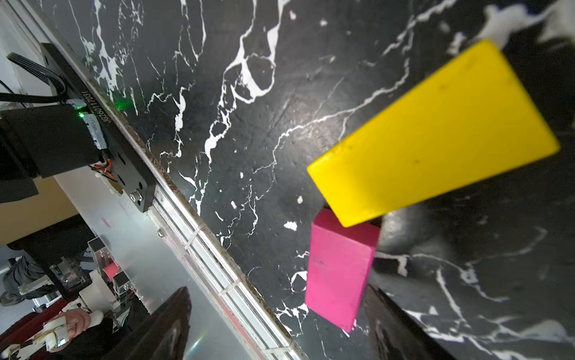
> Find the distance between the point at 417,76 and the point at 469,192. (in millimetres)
Around 42 millimetres.
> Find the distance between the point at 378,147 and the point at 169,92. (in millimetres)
Around 143 millimetres.
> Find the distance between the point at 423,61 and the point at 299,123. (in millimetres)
Around 50 millimetres.
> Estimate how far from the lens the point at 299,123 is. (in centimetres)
Around 9.7 centimetres.
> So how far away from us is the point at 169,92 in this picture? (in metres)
Around 0.143 metres.
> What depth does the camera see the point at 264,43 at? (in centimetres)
Around 9.1 centimetres.
